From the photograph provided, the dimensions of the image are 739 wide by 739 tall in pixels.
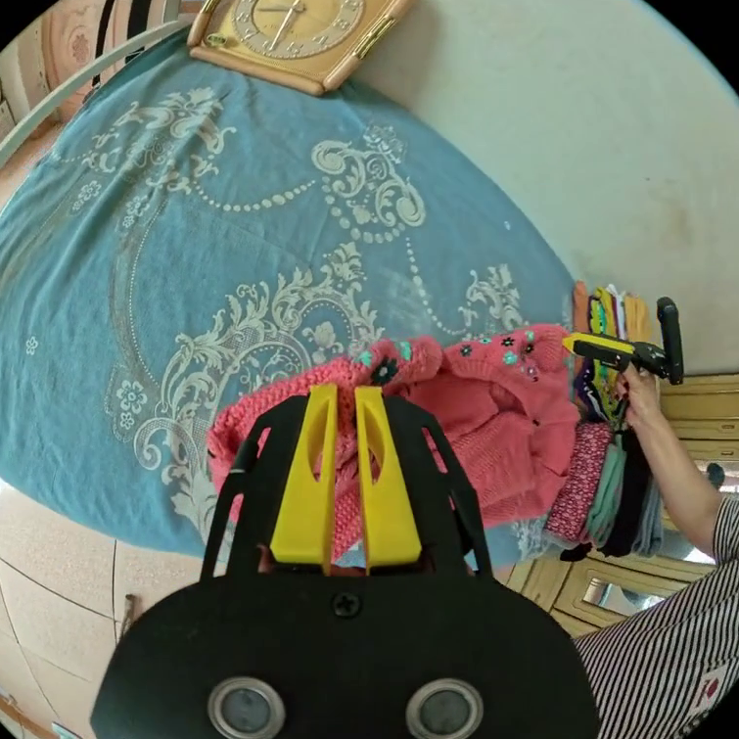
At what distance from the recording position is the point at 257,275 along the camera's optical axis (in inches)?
13.83

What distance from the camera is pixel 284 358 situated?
36.0 cm

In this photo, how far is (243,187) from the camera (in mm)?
349

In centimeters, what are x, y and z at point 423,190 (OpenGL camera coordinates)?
(12.0, 38.5, -52.3)

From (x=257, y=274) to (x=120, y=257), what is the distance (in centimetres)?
20.1

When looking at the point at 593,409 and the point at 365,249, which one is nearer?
the point at 365,249

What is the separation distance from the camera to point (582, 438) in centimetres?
71.1

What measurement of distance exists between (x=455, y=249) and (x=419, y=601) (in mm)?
613

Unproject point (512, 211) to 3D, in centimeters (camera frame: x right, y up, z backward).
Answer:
(43.4, 48.0, -70.3)

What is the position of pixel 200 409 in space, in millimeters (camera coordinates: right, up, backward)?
(-210, -46, -298)

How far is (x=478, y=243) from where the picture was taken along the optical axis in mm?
590

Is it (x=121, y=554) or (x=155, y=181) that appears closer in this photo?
(x=155, y=181)

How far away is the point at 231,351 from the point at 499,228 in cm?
71.2

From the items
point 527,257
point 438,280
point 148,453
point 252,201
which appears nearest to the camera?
point 148,453

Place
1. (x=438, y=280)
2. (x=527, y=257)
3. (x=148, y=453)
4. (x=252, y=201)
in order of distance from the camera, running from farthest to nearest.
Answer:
(x=527, y=257) → (x=438, y=280) → (x=252, y=201) → (x=148, y=453)

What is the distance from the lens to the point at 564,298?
0.822m

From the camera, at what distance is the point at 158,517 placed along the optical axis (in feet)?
0.816

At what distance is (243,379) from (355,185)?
39.3 cm

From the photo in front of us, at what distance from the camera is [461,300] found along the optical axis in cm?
53.9

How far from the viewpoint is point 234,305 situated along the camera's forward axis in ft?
1.092

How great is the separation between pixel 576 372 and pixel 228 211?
3.480 ft

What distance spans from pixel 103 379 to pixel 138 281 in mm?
135
